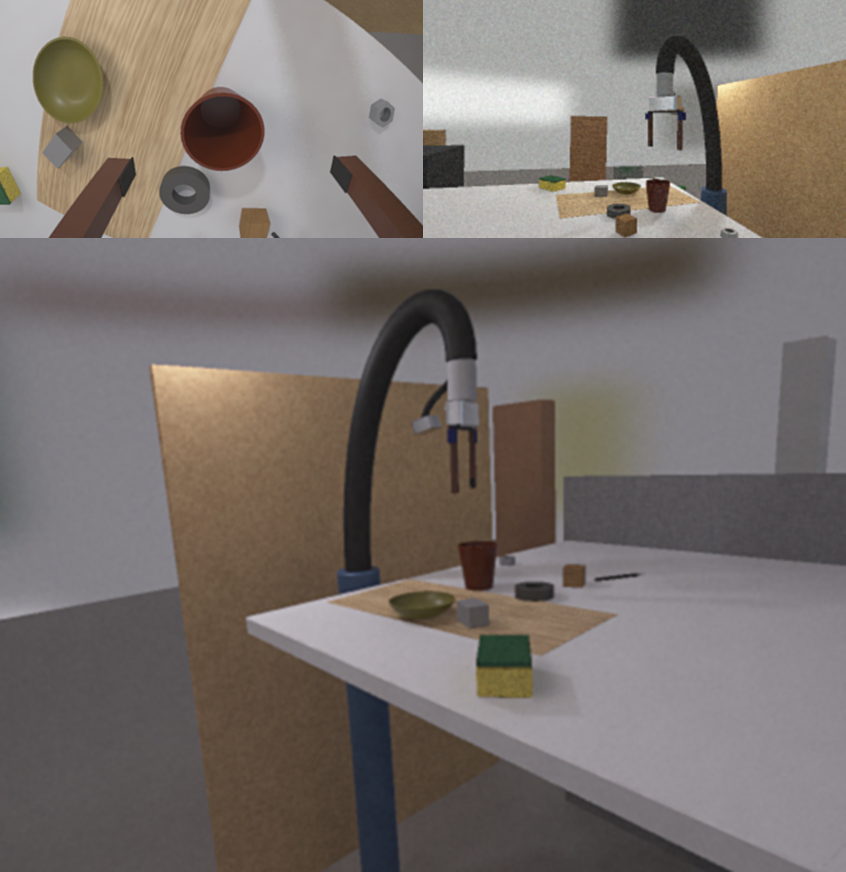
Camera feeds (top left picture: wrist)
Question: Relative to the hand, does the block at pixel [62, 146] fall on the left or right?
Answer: With the gripper as reference, the block at pixel [62, 146] sits to the left.

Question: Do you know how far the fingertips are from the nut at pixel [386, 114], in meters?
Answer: The straight-line distance between the gripper tips and the nut at pixel [386, 114] is 0.287 m.

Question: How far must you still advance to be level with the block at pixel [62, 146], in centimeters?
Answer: The remaining forward travel before the fingers are even with the block at pixel [62, 146] is 14.5 cm.

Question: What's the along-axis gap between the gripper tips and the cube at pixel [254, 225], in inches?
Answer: Ignoring sideways offset, the cube at pixel [254, 225] is ahead of the fingertips along the gripper's axis by 5.6 in.

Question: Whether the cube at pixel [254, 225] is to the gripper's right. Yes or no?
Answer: Yes.

